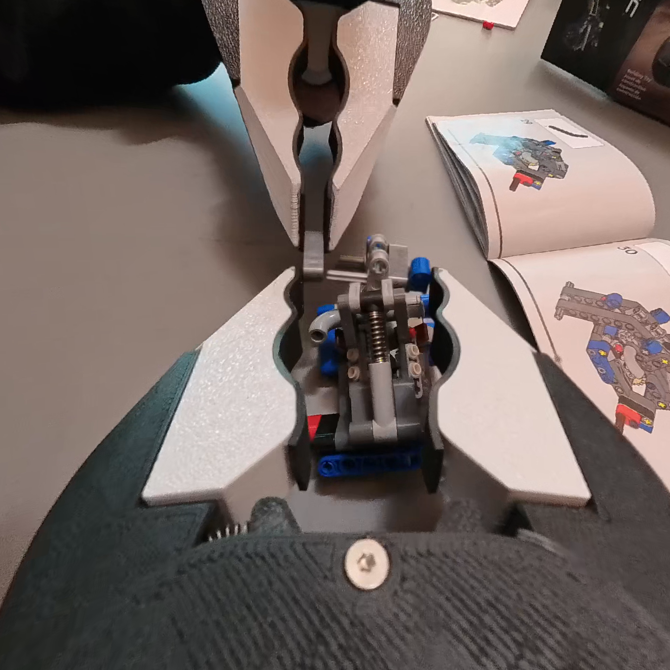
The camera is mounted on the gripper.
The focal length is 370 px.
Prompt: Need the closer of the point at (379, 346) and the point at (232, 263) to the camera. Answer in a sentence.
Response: The point at (379, 346) and the point at (232, 263) differ in depth, and the closer of them is the point at (379, 346).

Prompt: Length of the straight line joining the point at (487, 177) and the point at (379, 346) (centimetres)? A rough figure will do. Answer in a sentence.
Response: The actual distance between the point at (487, 177) and the point at (379, 346) is close to 14 cm.

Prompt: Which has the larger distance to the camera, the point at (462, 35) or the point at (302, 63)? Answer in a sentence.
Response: In terms of distance to the camera, between the point at (462, 35) and the point at (302, 63) the larger belongs to the point at (462, 35).

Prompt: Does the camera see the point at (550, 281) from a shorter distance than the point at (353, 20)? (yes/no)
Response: no

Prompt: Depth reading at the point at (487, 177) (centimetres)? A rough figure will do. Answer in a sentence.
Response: From the viewpoint of this photo, the point at (487, 177) is 21 cm away.

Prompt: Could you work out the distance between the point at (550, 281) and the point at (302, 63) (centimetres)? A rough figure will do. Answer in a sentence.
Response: A string stretched from the point at (550, 281) to the point at (302, 63) would measure 16 cm.

